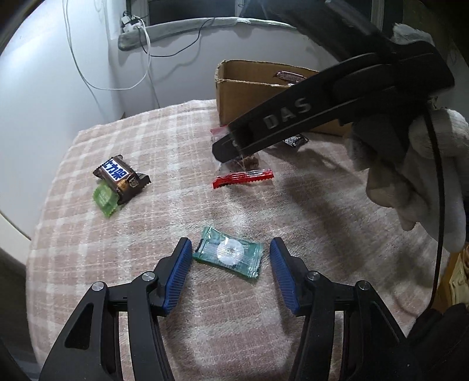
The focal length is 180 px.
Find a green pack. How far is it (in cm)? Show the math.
Position in the image: (225, 250)
Edges: (200, 241), (259, 262)
Apparent size = √((259 − 200)² + (262 − 241)²) = 63 px
True size ≈ 4.3 cm
Distance from the camera = focal length × true size / apparent size = 180 × 4.3 / 63 = 12.3 cm
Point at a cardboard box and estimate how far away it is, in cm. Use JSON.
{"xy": [245, 83], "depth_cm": 17.7}
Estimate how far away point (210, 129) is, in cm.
22.5
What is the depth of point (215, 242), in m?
0.121
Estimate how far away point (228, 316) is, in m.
0.096
